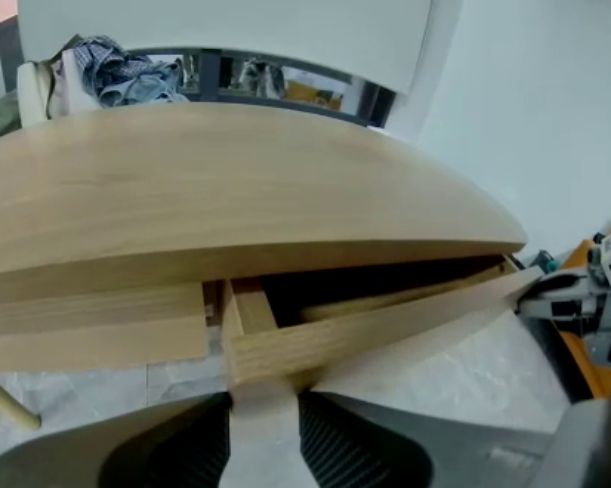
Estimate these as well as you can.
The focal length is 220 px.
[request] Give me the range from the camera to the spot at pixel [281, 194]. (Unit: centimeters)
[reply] about 10.2 centimeters
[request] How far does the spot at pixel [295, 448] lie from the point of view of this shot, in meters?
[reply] about 0.318 meters
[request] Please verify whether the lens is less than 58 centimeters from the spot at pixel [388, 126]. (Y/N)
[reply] N
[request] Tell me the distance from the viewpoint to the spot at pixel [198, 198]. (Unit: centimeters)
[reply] about 8.3 centimeters
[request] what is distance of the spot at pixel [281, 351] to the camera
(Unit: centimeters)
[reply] about 6.7 centimeters
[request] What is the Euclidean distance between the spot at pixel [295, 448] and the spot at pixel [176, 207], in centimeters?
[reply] about 47.1 centimeters
